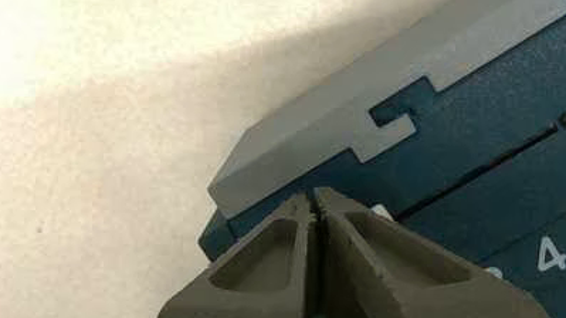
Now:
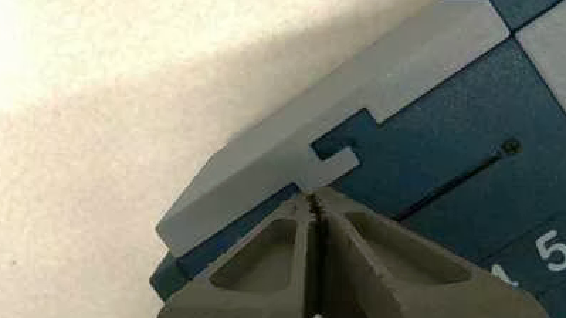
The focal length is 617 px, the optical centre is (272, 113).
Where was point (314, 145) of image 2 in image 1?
[371, 111]
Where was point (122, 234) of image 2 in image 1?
[150, 206]
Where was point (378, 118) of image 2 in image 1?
[437, 86]
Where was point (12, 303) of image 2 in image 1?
[35, 271]
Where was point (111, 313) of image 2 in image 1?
[135, 284]
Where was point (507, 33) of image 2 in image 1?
out of view
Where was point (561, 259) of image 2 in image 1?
out of view
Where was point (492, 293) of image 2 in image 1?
on the gripper
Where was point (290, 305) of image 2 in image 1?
on the gripper
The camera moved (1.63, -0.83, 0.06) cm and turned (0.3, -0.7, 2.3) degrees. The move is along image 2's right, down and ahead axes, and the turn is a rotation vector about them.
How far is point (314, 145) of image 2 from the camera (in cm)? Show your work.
Same point in image 1: (371, 111)
Lens distortion: small
Without the rotation = (371, 111) rotated by (-0.3, 0.7, -2.3) degrees = (379, 110)
Disparity in x = 379 − 314 = 65 px
Pixels from centre = 379 − 272 = 107 px
Depth = (focal length × move right − pixels from centre × move ahead) ÷ disparity = (617 × 1.63 − 107 × 0.06) ÷ 65 = (1005.71 − 6.42) ÷ 65 = 999.29 ÷ 65 = 15.4 cm
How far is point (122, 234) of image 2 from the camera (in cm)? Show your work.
Same point in image 1: (150, 206)
Lens distortion: small
Without the rotation = (150, 206) rotated by (-0.3, 0.7, -2.3) degrees = (162, 214)
Disparity in x = 162 − 122 = 40 px
Pixels from centre = 162 − 272 = -110 px
Depth = (focal length × move right − pixels from centre × move ahead) ÷ disparity = (617 × 1.63 − (-110) × 0.06) ÷ 40 = (1005.71 − (-6.6)) ÷ 40 = 1012.31 ÷ 40 = 25.3 cm
